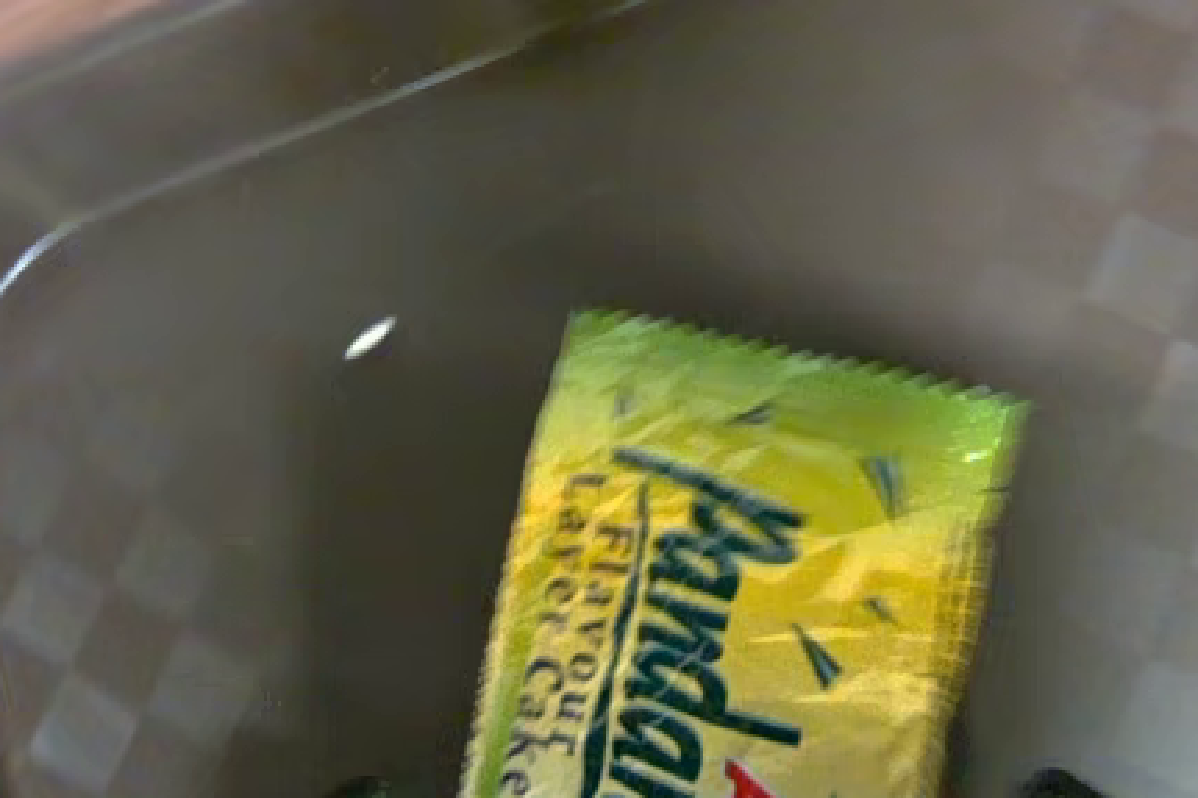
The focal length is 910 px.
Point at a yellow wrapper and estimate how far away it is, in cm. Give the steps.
Position in the image: (762, 501)
Edge pixels: (494, 625), (942, 725)
Size in the image = √((942 − 494)² + (725 − 625)²) = 459 px
True size ≈ 4.9 cm
Depth = focal length × true size ÷ size in the image = 910 × 4.9 ÷ 459 = 9.7 cm
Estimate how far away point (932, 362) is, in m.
0.116
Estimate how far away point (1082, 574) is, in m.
0.112
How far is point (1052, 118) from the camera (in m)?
0.117
